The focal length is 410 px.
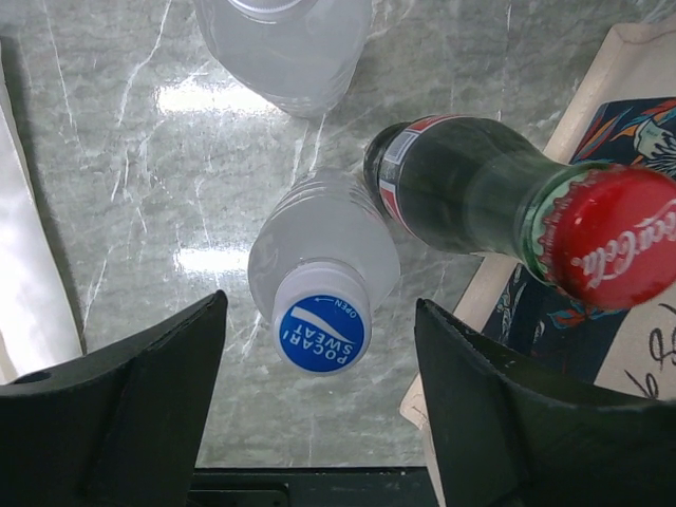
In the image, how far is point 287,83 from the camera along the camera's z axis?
0.152 meters

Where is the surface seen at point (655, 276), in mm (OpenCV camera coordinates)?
(59, 4, 76)

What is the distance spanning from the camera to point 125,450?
7.9 cm

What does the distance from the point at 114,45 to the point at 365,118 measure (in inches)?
7.21

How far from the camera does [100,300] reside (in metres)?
0.337

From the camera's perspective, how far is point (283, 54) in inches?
5.40

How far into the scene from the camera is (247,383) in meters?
0.360

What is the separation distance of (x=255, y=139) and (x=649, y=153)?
24.2 cm

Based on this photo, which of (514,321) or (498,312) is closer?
(514,321)

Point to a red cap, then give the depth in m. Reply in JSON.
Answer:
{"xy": [614, 238], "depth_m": 0.073}

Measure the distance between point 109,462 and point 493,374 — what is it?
0.073 meters

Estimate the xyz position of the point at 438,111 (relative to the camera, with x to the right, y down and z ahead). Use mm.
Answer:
(74, -105, 300)

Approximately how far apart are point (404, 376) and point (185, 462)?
27.4 centimetres

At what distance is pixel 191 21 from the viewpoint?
282 millimetres

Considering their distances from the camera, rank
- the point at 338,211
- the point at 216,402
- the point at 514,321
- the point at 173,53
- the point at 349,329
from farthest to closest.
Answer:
1. the point at 216,402
2. the point at 173,53
3. the point at 514,321
4. the point at 338,211
5. the point at 349,329

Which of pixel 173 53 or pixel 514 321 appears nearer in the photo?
pixel 514 321

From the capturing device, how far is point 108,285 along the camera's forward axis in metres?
0.333

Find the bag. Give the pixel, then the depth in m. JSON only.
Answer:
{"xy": [634, 116], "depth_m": 0.237}

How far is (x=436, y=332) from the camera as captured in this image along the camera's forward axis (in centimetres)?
11.6

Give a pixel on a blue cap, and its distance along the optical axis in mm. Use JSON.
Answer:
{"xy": [319, 333], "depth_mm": 119}
